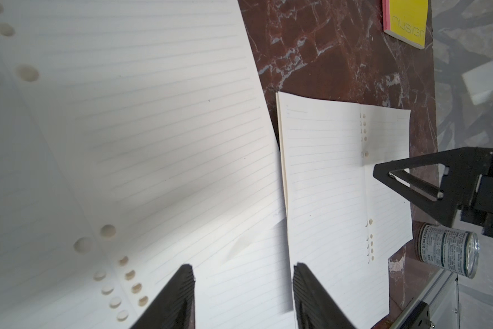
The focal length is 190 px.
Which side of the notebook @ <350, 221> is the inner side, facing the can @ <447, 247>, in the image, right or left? right
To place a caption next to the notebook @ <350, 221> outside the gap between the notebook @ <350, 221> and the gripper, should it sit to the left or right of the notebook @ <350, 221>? right
